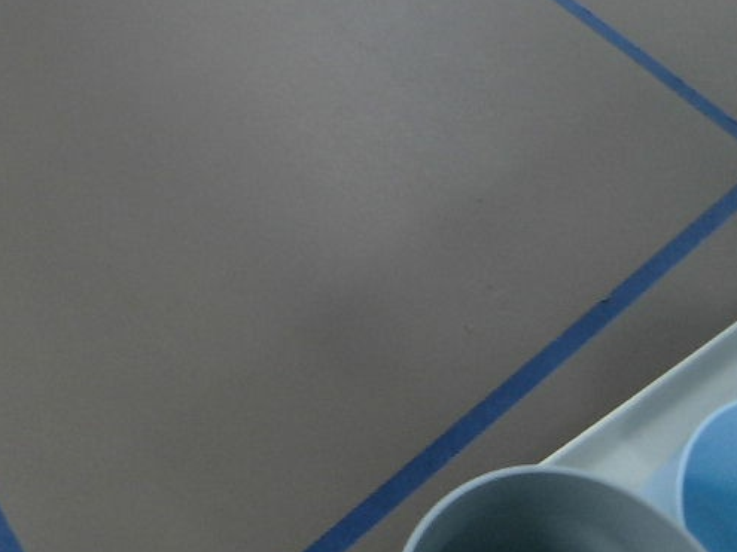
Estimate the camera's range to pixel x=664, y=273. (Unit: cm) Tell me briefly.
Depth: 33.6 cm.
Which of these two is further from the camera: pixel x=679, y=445, pixel x=524, y=100? Tell me briefly.
Pixel x=524, y=100 is more distant.
How do pixel x=249, y=528 and pixel x=121, y=235 compare, which is closer to the camera? Tell me briefly.
Pixel x=249, y=528 sits closer.
What's the depth of pixel x=320, y=179 in this frame? (Unit: cm) Tell me briefly.
35.3 cm.
What's the camera depth reading for pixel x=402, y=293? (Unit: cm) Tell me briefly.
The camera is 32.5 cm from pixel x=402, y=293.
Work out how far pixel x=121, y=235 is from pixel x=679, y=445. (Unit: cm) Tell me briefly.
It comes to 26.8 cm.
